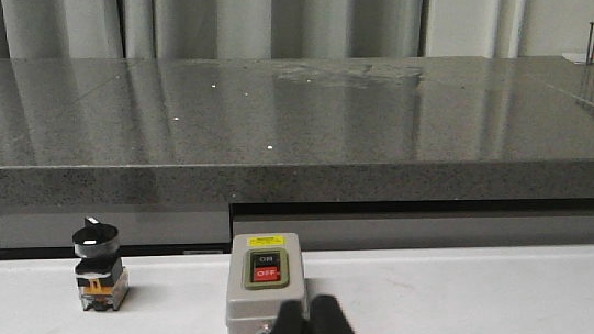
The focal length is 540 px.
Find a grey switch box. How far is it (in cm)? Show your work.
Location: (267, 278)
Edge pixels: (227, 293), (304, 293)
Span in pixels = 304 - 227 = 77 px
Actual span ~ 5.5 cm
Depth = focal length * actual span / span in pixels = 540 * 5.5 / 77 = 38.6 cm
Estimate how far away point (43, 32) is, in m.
1.077
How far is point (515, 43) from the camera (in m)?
1.116
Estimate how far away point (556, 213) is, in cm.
55.3
